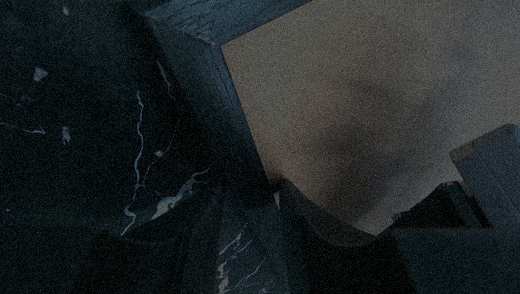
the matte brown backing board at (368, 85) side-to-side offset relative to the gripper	7 centimeters right
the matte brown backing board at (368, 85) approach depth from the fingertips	4 centimeters
